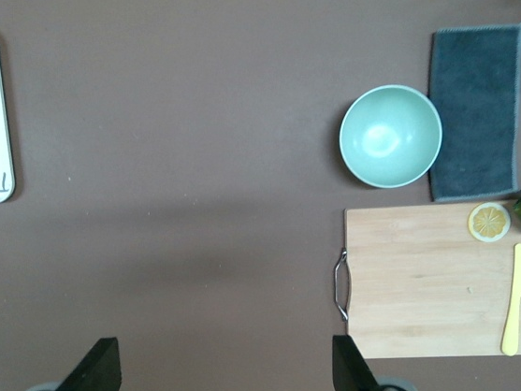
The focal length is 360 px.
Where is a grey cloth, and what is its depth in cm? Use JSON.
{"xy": [476, 59], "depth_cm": 50.2}
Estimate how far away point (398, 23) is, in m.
0.50
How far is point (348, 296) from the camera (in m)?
0.56
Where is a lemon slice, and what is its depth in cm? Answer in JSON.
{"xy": [488, 223], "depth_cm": 52.1}
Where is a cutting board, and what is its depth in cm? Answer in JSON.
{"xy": [430, 296], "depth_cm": 54.2}
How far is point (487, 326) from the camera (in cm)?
54.4
